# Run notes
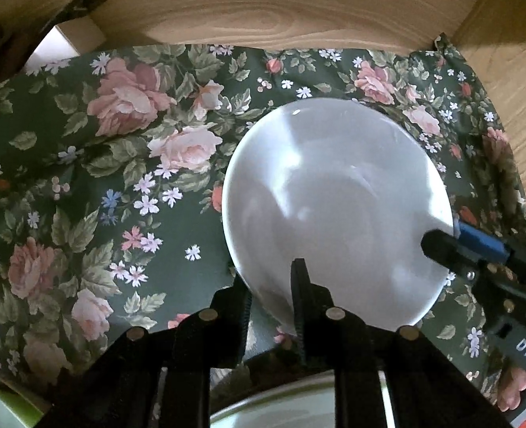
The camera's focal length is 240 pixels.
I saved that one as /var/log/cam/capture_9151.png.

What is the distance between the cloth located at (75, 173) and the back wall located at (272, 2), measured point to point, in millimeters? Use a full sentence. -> The Euclidean distance from the cloth located at (75, 173) to the back wall located at (272, 2) measures 221mm.
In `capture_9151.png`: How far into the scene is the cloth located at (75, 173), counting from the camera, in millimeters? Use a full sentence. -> Seen from the camera, the cloth located at (75, 173) lies at a depth of 144mm.
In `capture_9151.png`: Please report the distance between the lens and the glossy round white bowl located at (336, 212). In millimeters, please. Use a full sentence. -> The image puts the glossy round white bowl located at (336, 212) at a depth of 158mm.
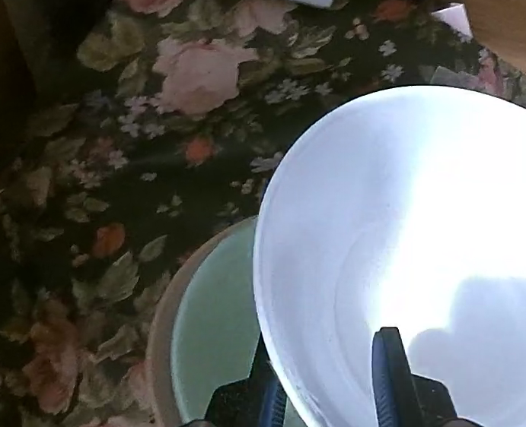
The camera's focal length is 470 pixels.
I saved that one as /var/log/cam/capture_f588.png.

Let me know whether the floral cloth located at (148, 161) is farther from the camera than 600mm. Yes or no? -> No.
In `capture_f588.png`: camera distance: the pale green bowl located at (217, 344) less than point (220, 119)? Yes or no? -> Yes.
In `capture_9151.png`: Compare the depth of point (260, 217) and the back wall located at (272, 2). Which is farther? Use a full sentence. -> Between point (260, 217) and the back wall located at (272, 2), the one lying at greater depth is the back wall located at (272, 2).
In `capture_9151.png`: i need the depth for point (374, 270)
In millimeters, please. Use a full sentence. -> The camera is separated from point (374, 270) by 145mm.
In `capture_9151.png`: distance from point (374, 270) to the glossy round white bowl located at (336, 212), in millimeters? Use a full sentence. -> The distance separating point (374, 270) and the glossy round white bowl located at (336, 212) is roughly 47mm.
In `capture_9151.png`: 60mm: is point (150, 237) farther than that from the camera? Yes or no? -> Yes.
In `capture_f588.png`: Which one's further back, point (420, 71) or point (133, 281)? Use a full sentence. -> Of the two, point (420, 71) and point (133, 281), the farther is point (420, 71).
